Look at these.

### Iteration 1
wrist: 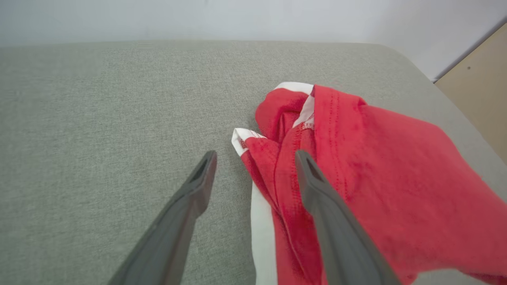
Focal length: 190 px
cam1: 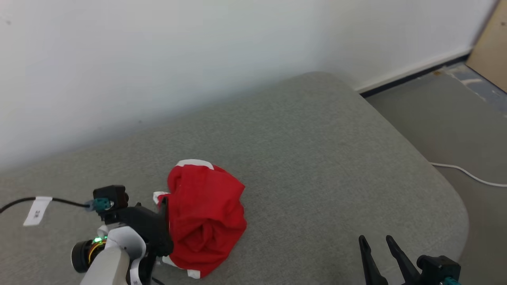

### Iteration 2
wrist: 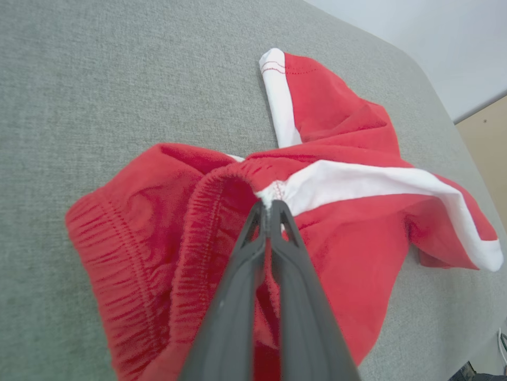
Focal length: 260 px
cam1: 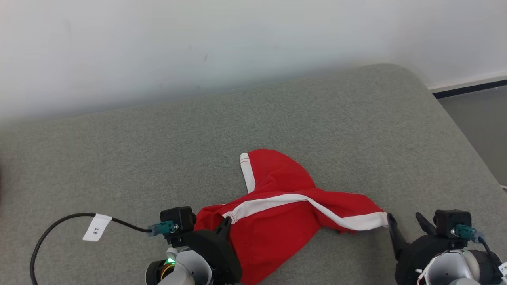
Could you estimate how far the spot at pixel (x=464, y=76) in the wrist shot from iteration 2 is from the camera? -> 831 millimetres
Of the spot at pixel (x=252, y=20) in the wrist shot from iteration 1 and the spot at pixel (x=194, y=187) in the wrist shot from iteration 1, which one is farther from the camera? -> The spot at pixel (x=252, y=20) in the wrist shot from iteration 1
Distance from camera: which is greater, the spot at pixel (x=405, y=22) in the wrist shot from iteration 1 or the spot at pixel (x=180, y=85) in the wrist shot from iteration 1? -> The spot at pixel (x=405, y=22) in the wrist shot from iteration 1
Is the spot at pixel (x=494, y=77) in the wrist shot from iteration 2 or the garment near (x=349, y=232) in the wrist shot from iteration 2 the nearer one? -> The garment near (x=349, y=232) in the wrist shot from iteration 2
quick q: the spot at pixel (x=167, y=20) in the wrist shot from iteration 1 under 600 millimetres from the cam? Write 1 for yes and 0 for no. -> 1
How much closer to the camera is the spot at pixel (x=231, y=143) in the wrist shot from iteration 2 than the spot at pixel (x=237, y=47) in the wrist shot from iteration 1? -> 121 millimetres
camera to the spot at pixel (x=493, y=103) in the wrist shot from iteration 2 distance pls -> 1010 millimetres
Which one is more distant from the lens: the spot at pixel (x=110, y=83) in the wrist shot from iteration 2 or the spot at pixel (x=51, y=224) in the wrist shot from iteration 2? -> The spot at pixel (x=110, y=83) in the wrist shot from iteration 2
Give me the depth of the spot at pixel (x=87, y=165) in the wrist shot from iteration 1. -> 151 millimetres
